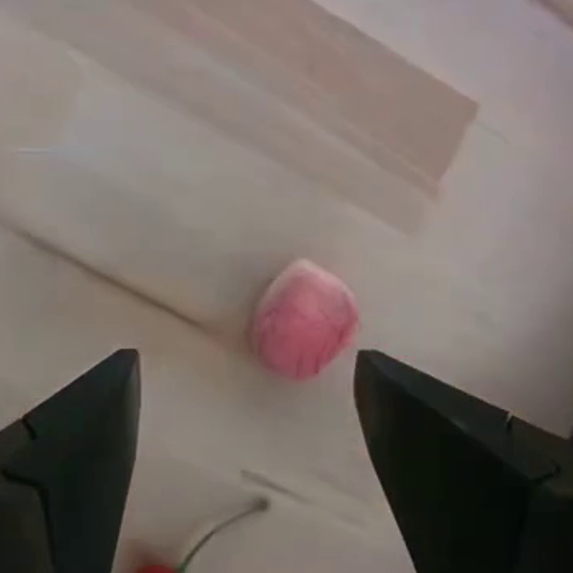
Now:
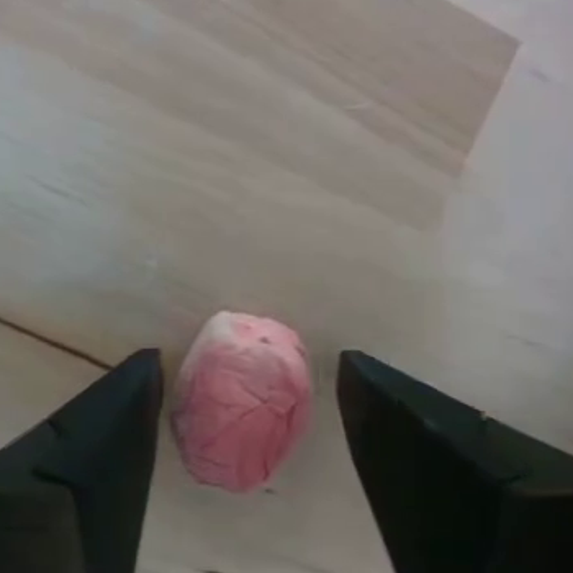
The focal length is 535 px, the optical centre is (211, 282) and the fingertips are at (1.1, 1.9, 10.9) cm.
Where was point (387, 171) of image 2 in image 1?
[387, 191]
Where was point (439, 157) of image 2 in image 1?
[423, 183]
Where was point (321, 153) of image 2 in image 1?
[344, 175]
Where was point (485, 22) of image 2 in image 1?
[456, 90]
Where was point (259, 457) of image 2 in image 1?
[315, 357]
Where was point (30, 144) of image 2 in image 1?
[146, 159]
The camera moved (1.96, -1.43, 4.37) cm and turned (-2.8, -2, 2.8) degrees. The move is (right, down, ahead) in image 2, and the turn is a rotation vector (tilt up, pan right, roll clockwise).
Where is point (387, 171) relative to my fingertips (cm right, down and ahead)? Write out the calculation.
Same point in image 1: (387, 191)
Lens distortion: small
Without the rotation = (387, 191) rotated by (2.8, 2, -2.8) degrees = (404, 153)
Disparity in y = 153 - 171 = -18 px
Pixels from centre = 153 - 282 = -129 px
Depth = (focal length · move down - pixels from centre · move ahead) / disparity = (535 · (-1.43) - (-129) · 4.37) / (-18) = (-765.05 - (-563.73)) / (-18) = -201.32 / (-18) = 11.2 cm
Right of the camera = (x - centre x) · depth / focal length = (387 - 211) · 11.2 / 535 = 3.7 cm
Down from the camera = (y - centre y) · depth / focal length = (171 - 282) · 11.2 / 535 = -2.3 cm
Offset = (right, down, depth) - fingertips = (3.7, -2.3, 11.2) - (1.1, 1.9, 10.9) = (2.6, -4.2, 0.3) cm
Would closing now pinch that exact spot? no
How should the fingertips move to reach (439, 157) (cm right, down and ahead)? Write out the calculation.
Same point in image 1: (423, 183)
Lens distortion: small, but there's too little parallax to triangulate reliably
Depth ≈ 11.1 cm
Right of the camera = (x - centre x) · depth / focal length = (439 - 211) · 11.1 / 535 = 4.7 cm
Down from the camera = (y - centre y) · depth / focal length = (157 - 282) · 11.1 / 535 = -2.6 cm
Offset = (right, down, depth) - fingertips = (4.7, -2.6, 11.1) - (1.1, 1.9, 10.9) = (3.6, -4.5, 0.2) cm
Would closing now pinch that exact spot? no
